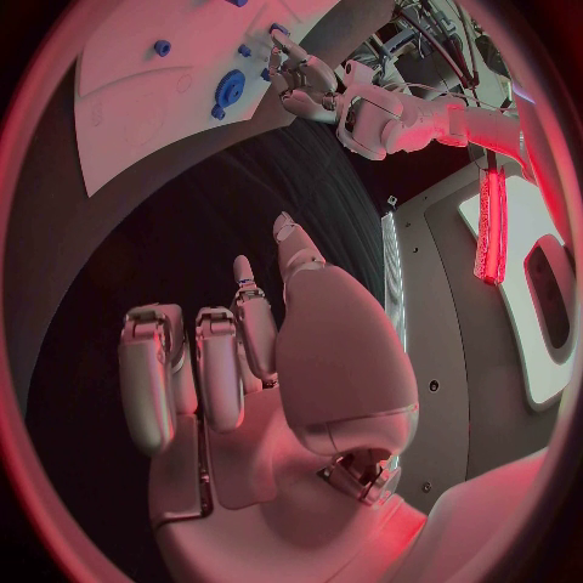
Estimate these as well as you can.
Looking at this photo, what's the depth of the surface at (201, 154)? (Unit: centimeters) A rough figure will do. Answer: approximately 29 cm
Which has the larger distance to the camera, the surface at (391, 273) or the surface at (414, 201)? Answer: the surface at (414, 201)
From the viewpoint of this shot, is the surface at (272, 108) under 70 cm away? Answer: yes
